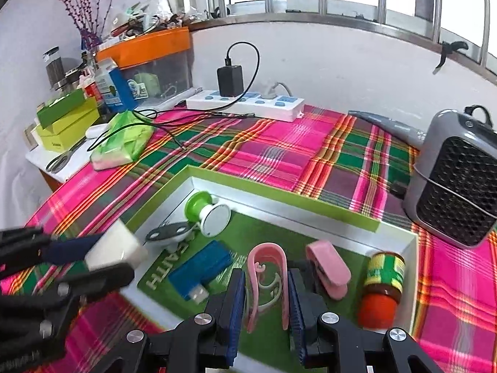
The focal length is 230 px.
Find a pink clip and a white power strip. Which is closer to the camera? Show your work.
Pink clip: pixel (334, 274), depth ≈ 15.1 cm
White power strip: pixel (283, 108), depth ≈ 35.9 cm
Compare the depths: 15.1 < 35.9
Closer: pink clip
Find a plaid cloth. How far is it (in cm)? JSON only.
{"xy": [328, 156], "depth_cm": 29.8}
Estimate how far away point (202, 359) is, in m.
0.063
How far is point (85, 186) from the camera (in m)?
0.282
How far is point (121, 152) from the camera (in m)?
0.288
